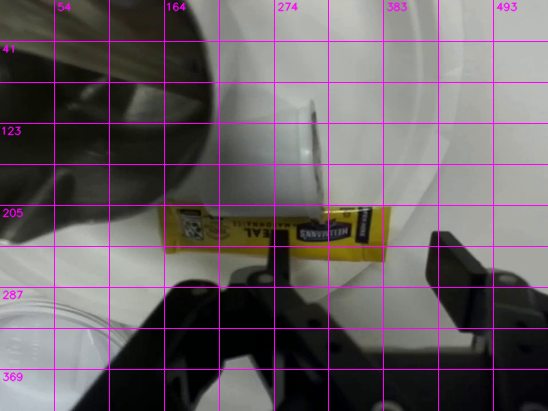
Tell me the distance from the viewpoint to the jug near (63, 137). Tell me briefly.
I'd say 5.1 inches.
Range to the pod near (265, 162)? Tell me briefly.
6.0 inches, roughly.
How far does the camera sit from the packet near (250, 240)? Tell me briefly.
Close to 7.8 inches.
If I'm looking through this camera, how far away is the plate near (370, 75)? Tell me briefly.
About 7.0 inches from the camera.
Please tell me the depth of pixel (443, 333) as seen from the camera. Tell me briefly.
Roughly 10.0 inches from the viewpoint.
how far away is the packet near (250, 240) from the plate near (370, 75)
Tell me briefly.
3.6 inches
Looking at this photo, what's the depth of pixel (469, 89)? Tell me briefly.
7.3 inches.
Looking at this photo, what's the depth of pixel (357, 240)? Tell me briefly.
7.7 inches, roughly.
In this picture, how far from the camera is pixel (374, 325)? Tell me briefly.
Close to 9.7 inches.
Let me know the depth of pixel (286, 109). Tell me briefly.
About 7.2 inches.
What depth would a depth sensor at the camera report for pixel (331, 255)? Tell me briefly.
Pixel (331, 255) sits about 7.8 inches away.
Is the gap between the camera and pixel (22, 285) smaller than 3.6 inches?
no
